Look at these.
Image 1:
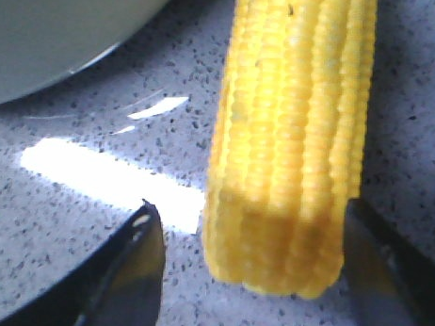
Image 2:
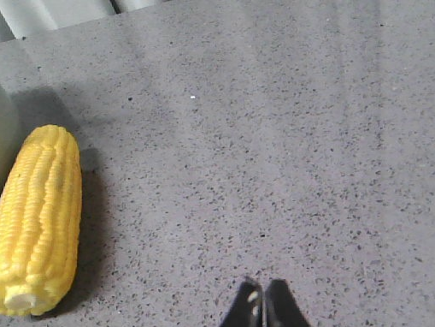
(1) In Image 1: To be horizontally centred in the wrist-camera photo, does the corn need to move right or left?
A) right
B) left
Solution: B
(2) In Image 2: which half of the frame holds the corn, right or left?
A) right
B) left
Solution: B
